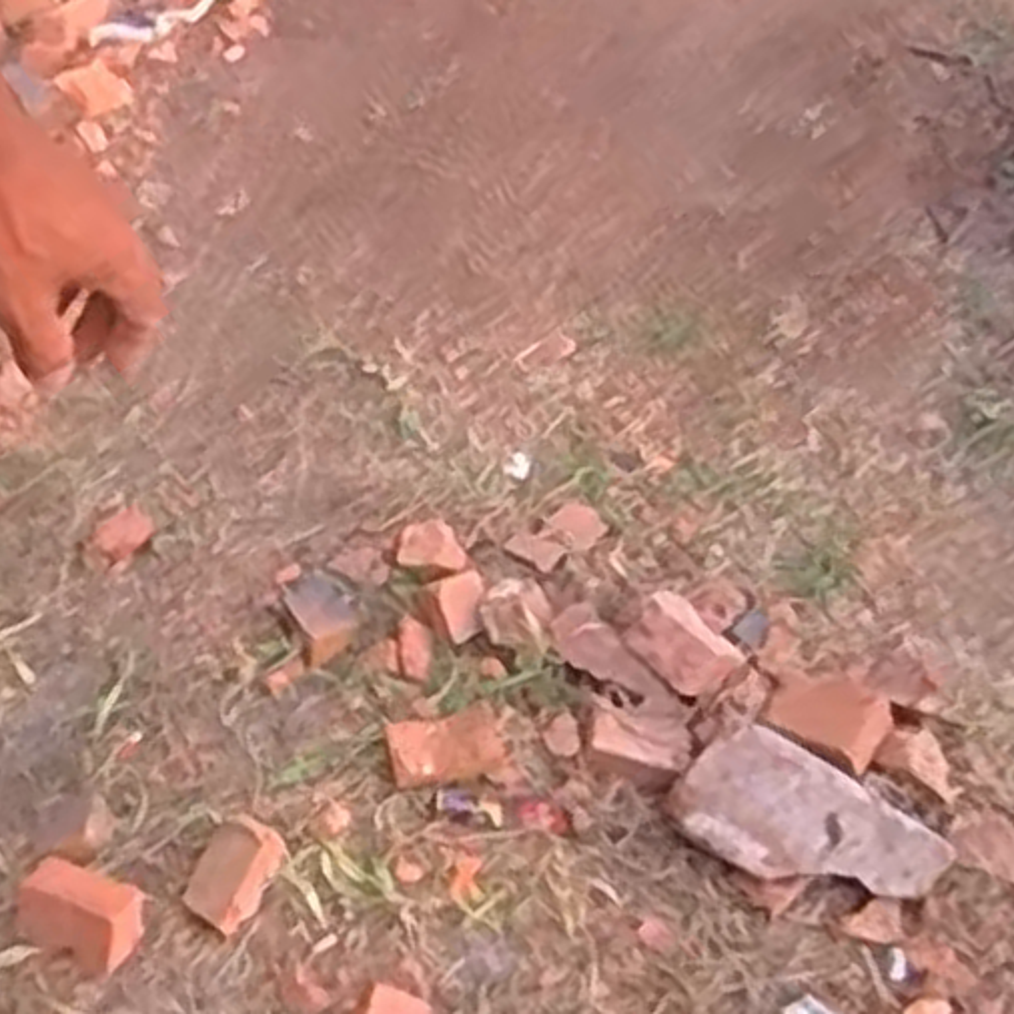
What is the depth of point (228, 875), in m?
1.000
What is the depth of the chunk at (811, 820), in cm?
102.5
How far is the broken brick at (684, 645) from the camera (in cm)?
108.8
